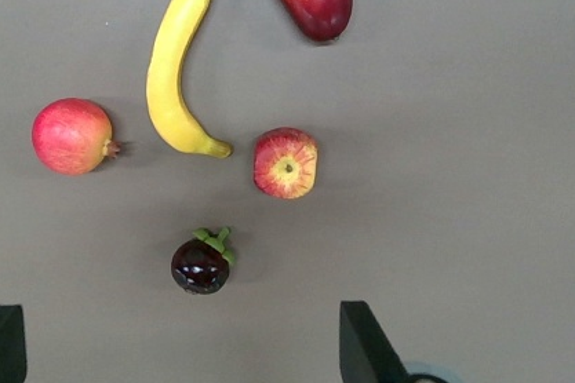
tool tip to the apple at (x=284, y=175), distance please
Give it in m. Use a full sentence.

The gap from the gripper tips to the apple at (x=284, y=175) is around 0.350 m.

How far must the end effector move forward until its tips are level with the curved yellow banana (m)? Use a full sentence.

The curved yellow banana lies ahead of the gripper tips, along the gripper axis, by 0.375 m.

Where's the curved yellow banana relative to the claw, left or right? Use a full sentence.

The curved yellow banana is positioned to the gripper's left.

